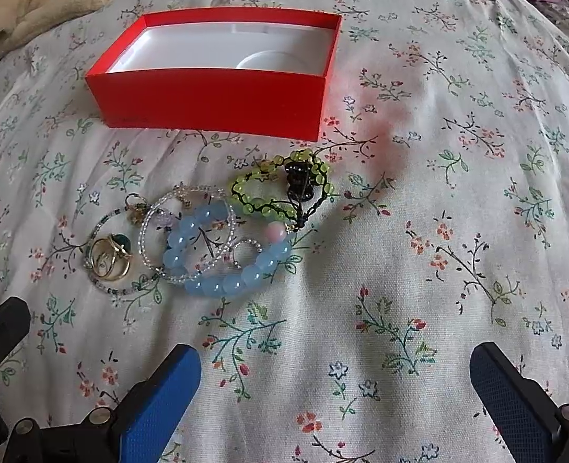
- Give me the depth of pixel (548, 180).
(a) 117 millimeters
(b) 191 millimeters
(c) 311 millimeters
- (b) 191 millimeters
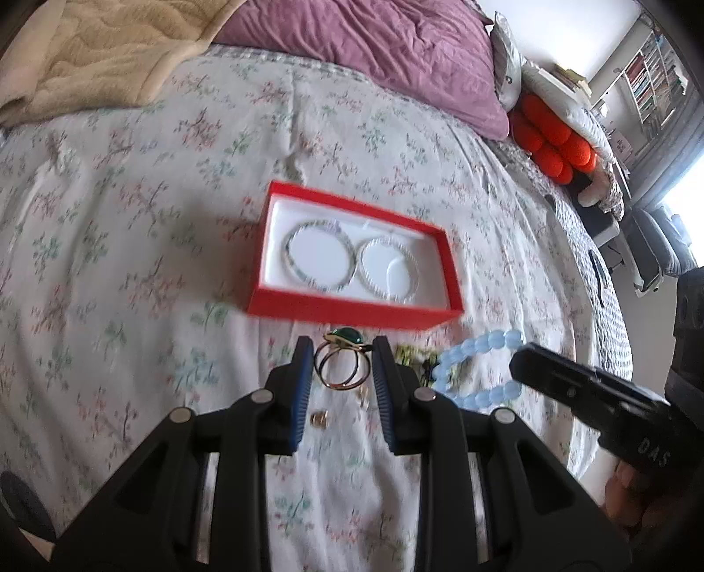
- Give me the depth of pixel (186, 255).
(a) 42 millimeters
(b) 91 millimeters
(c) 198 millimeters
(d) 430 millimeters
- (c) 198 millimeters
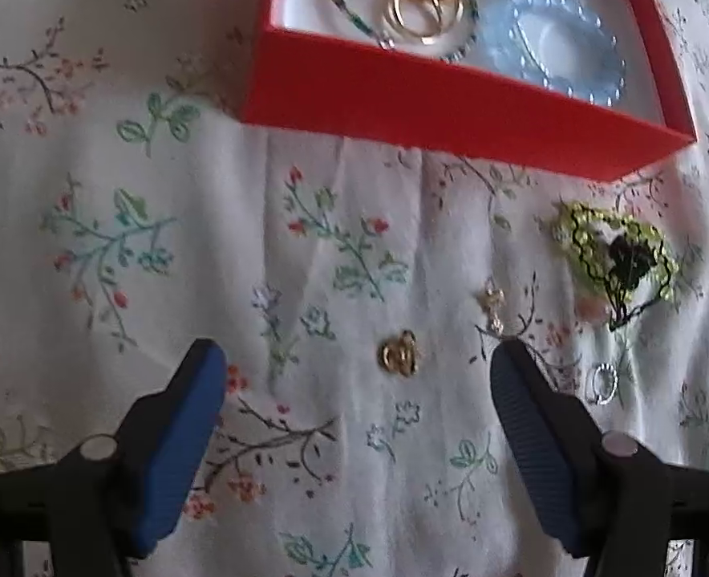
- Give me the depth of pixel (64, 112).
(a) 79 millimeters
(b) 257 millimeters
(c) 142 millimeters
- (c) 142 millimeters
